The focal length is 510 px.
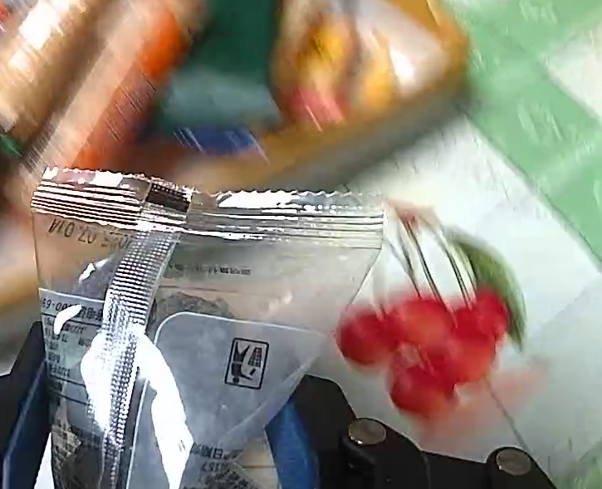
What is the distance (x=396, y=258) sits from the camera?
0.643 ft

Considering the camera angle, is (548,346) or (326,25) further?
(326,25)

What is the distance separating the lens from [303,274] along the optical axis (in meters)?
0.097

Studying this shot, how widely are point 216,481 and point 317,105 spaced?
0.153m

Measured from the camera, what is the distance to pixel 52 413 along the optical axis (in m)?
0.090

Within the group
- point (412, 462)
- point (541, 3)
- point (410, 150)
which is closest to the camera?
point (412, 462)

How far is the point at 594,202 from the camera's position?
0.196m

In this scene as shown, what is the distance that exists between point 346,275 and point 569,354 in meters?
0.122

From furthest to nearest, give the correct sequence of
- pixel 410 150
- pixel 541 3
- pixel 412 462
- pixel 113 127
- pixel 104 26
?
pixel 541 3, pixel 410 150, pixel 104 26, pixel 113 127, pixel 412 462

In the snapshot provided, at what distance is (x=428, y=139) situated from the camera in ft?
0.724

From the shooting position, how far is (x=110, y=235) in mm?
96

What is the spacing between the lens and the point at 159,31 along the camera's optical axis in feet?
0.551

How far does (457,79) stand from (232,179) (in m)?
0.108

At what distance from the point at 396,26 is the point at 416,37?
13mm

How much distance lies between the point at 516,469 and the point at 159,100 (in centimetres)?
16.3

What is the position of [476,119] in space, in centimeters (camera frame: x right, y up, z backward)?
(8.3, 5.4, -22.3)

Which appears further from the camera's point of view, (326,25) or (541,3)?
(541,3)

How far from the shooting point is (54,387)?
0.091 meters

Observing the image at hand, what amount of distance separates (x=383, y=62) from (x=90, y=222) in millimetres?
177

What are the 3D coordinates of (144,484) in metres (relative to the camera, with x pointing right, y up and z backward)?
(-0.027, -0.047, -0.088)

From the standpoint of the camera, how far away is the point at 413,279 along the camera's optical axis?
0.626ft

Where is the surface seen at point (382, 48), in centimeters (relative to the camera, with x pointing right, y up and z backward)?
(4.3, 9.2, -23.4)

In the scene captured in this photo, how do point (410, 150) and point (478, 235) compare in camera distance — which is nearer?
point (478, 235)
